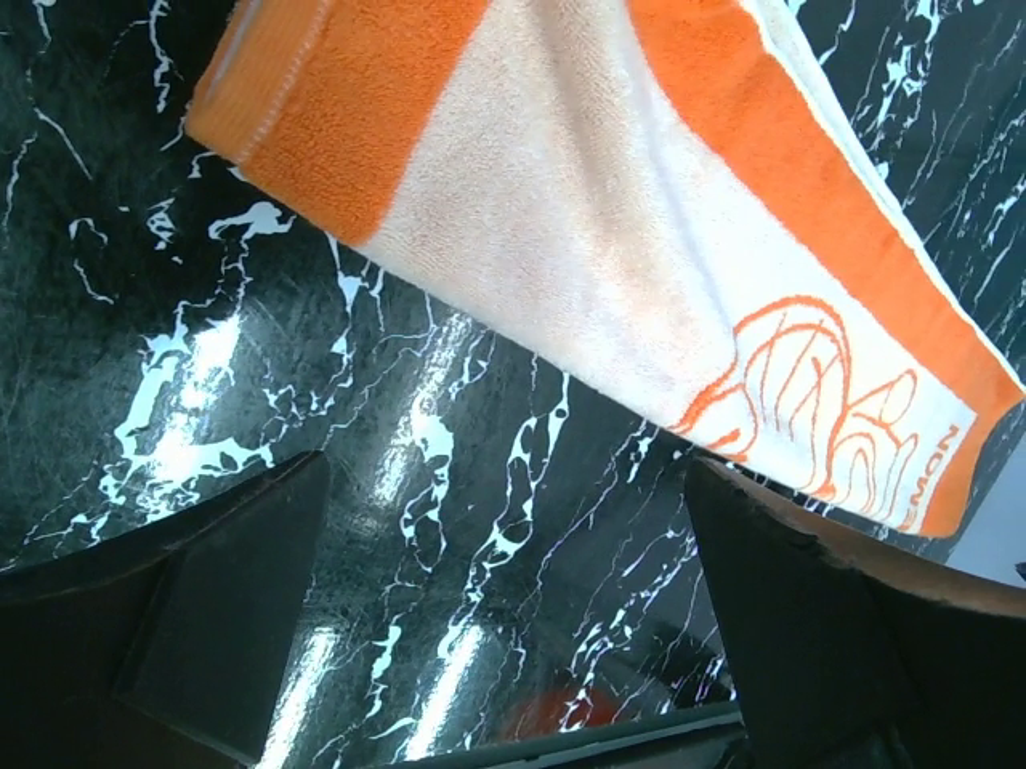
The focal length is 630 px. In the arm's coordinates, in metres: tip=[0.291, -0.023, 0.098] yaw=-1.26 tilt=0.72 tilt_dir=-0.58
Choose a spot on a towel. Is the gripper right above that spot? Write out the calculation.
Towel: pixel (635, 183)
Where the gripper would land: (362, 353)
Error right in the picture: about 0.098 m
Error up in the picture: about 0.054 m
Picture right, in the arm's axes = (cos(yaw), sin(yaw)) = (cos(-1.26), sin(-1.26)) = (0.306, -0.952)
Picture up, in the arm's axes = (-sin(yaw), cos(yaw)) = (0.952, 0.306)
Move = error right * picture right + error up * picture up = 0.098 * (0.306, -0.952) + 0.054 * (0.952, 0.306) = (0.081, -0.077) m
Goal = tip + move = (0.291, -0.023) + (0.081, -0.077) = (0.372, -0.100) m
Length of the move = sqrt(0.081^2 + (-0.077)^2) = 0.112 m
Lined up (within 0.02 m)? 0.112 >= 0.02, so no
